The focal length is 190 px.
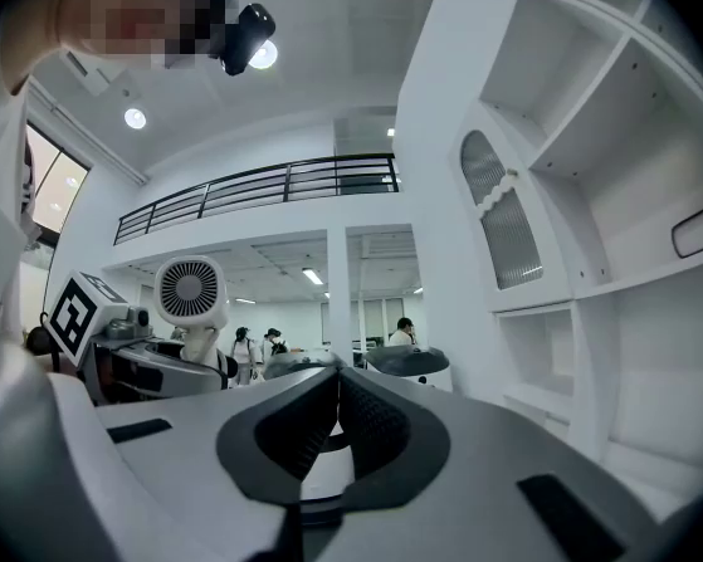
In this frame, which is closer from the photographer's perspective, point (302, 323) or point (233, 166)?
point (233, 166)

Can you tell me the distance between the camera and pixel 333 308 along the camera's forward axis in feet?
6.577

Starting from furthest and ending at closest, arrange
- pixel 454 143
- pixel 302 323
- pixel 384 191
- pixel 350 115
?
pixel 302 323 → pixel 350 115 → pixel 384 191 → pixel 454 143

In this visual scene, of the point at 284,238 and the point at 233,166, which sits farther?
the point at 233,166

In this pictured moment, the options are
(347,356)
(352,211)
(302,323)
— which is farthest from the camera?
(302,323)

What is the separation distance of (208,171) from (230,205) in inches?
61.15

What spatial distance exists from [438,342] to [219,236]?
2.983 m

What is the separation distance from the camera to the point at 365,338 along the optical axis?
17.721 ft

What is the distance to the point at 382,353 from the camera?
4.148 ft

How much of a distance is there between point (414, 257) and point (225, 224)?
334.6cm

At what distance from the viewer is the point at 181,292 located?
188mm

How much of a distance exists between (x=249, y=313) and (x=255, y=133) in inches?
189.14

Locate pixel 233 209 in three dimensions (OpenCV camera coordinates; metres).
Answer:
(-1.895, -1.155, 2.641)

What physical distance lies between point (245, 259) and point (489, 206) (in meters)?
3.875

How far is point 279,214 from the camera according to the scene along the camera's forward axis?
91.31 inches

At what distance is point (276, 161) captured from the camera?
120.56 inches

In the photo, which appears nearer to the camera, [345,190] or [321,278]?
[345,190]

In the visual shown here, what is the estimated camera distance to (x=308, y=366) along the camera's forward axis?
989 millimetres

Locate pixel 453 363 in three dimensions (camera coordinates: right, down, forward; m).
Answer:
(0.775, 0.630, 1.291)

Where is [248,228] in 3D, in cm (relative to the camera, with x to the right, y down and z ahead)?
(-138.4, -71.2, 231.2)

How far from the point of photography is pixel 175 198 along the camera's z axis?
2740 mm

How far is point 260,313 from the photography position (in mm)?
5341

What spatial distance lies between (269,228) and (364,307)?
12.752 feet
